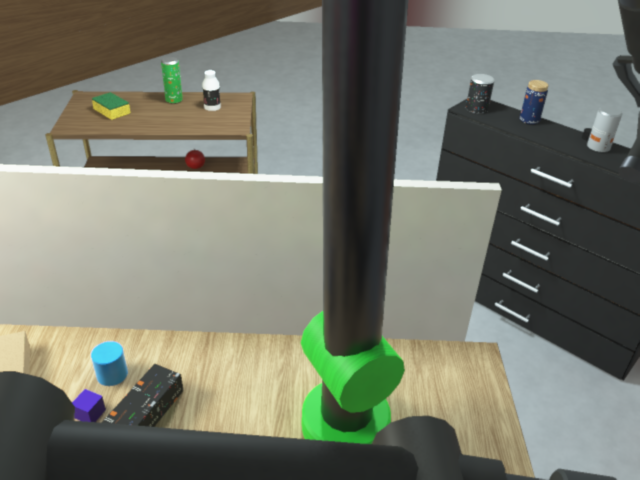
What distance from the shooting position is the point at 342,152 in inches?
22.32

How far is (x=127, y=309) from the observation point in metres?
1.223

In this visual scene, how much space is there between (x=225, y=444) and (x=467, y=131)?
173.8 centimetres

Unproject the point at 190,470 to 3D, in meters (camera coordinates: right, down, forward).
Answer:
(-0.096, 0.171, 0.471)

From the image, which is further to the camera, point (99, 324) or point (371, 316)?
point (99, 324)

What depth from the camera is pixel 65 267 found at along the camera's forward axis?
1163mm

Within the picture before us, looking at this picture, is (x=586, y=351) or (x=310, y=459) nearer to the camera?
(x=310, y=459)

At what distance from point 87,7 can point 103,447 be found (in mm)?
3761

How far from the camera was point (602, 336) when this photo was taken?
205.9 centimetres

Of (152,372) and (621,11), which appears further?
(152,372)

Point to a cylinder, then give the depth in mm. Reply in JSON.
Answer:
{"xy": [109, 363], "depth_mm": 877}

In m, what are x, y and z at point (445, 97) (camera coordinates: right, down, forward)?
(0.758, -0.861, 3.835)

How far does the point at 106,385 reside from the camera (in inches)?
35.50

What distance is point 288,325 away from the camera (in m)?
1.241

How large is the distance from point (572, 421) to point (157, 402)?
1529 mm

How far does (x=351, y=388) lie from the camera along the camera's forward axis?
72.7 cm

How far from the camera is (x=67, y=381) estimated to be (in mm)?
908

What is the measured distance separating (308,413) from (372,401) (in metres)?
0.110
